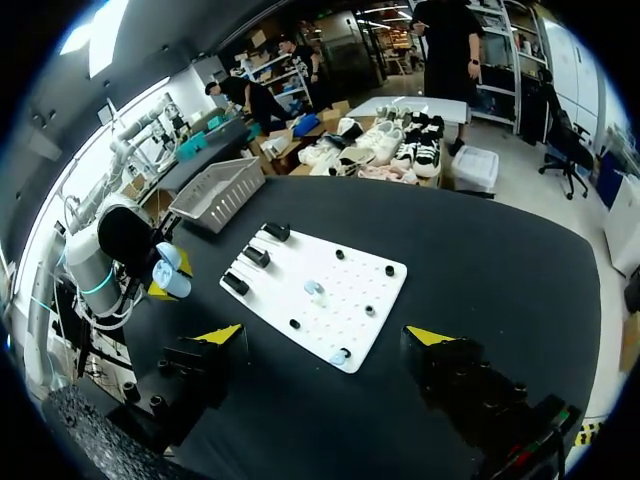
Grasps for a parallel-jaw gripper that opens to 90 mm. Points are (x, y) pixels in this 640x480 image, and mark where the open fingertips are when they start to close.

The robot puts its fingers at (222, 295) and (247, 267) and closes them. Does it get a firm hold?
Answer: No

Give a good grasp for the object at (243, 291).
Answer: [[235, 308], [260, 275]]

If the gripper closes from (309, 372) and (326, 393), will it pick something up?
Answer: No

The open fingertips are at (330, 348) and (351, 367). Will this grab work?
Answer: Yes

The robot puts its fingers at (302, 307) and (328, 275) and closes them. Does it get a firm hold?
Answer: Yes

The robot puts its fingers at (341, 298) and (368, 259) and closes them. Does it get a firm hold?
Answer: No

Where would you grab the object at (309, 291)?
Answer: [[311, 302], [323, 281]]

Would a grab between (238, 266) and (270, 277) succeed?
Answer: No

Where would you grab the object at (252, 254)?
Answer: [[251, 274], [270, 246]]

